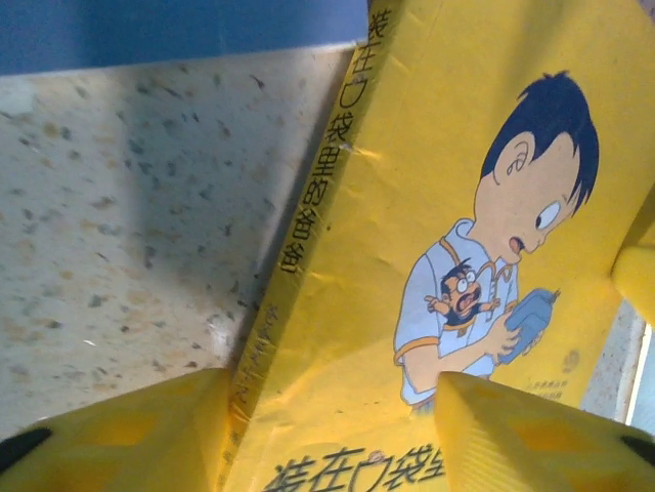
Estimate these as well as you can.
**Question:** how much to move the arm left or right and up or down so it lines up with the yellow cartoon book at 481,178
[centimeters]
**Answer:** 3.8 cm right, 4.1 cm up

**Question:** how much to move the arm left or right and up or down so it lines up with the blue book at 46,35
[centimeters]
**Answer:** 4.5 cm left, 7.4 cm up

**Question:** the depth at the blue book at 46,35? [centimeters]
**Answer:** 6.1 cm

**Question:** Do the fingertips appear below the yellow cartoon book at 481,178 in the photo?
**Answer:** yes

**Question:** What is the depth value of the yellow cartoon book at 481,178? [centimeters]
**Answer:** 10.3 cm

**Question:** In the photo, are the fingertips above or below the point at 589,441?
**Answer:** above

